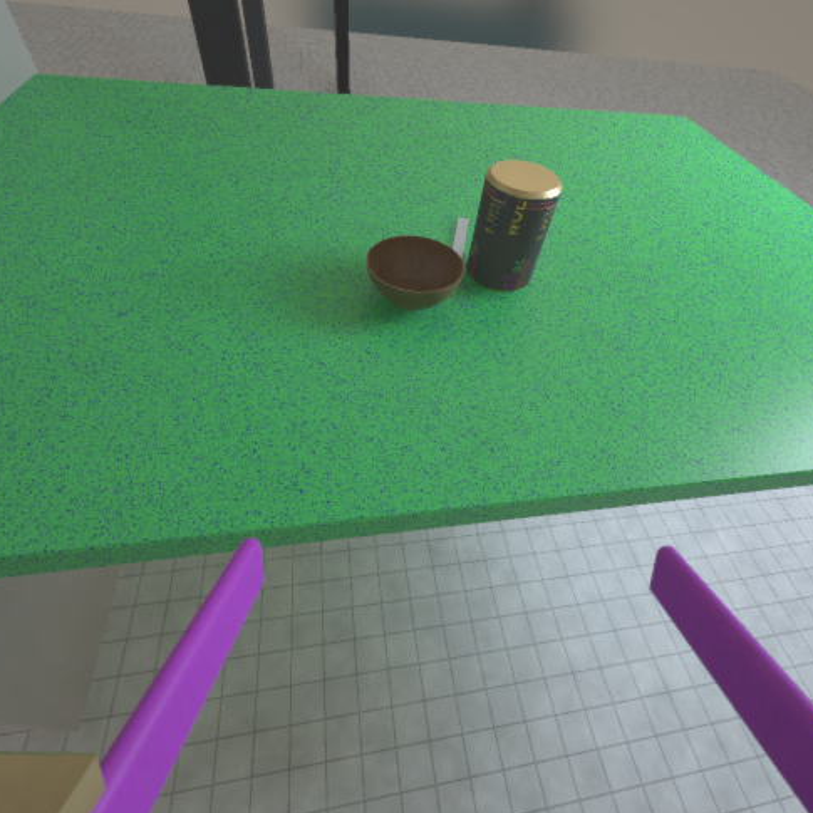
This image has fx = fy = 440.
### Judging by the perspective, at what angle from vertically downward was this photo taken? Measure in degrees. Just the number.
39

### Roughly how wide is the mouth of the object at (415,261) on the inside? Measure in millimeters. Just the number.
93

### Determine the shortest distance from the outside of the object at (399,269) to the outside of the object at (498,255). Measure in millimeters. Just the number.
25

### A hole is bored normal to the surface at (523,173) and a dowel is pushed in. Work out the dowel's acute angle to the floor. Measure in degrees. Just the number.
90

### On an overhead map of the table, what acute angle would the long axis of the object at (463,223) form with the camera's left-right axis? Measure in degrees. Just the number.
80

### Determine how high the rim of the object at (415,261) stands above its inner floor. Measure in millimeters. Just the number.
37

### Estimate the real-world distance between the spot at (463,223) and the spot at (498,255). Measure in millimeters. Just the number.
140

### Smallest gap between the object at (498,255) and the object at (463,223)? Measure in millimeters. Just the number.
8

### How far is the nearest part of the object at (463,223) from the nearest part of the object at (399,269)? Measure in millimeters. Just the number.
48

